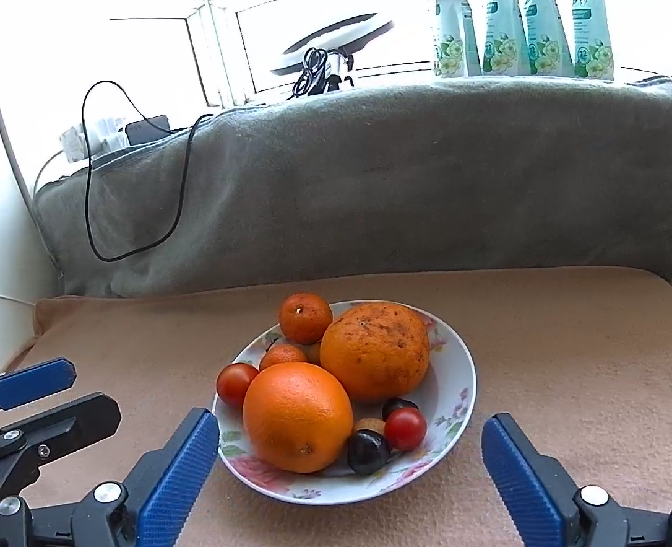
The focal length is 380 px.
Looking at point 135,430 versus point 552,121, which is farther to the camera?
point 135,430

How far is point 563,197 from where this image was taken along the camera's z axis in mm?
283

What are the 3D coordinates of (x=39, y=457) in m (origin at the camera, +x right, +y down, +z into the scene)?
(-0.106, 0.061, 0.092)

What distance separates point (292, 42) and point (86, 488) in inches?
30.06

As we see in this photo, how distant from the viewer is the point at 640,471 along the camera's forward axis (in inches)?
5.81

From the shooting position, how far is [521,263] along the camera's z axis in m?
0.33

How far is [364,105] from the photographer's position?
288 millimetres

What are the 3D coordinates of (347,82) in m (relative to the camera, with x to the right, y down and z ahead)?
(0.010, -0.192, 0.350)

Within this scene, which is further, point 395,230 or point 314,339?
point 395,230

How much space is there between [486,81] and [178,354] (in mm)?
376

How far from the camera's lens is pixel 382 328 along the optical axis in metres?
0.23

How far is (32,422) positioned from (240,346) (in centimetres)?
24.8

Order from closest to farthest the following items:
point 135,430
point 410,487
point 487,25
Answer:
point 410,487 < point 135,430 < point 487,25

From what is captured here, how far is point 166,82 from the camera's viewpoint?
863mm

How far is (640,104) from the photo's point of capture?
8.59 inches

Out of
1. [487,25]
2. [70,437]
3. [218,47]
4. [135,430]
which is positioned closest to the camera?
[70,437]

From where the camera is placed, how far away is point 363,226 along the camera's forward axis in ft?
1.11

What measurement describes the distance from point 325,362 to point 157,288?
27.8 centimetres

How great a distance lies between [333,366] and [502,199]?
0.20 metres

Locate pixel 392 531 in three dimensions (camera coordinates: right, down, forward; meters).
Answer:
(0.030, 0.137, 0.169)

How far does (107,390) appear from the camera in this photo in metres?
0.33

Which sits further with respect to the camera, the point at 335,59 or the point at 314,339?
the point at 335,59

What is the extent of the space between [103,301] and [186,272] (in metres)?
0.19
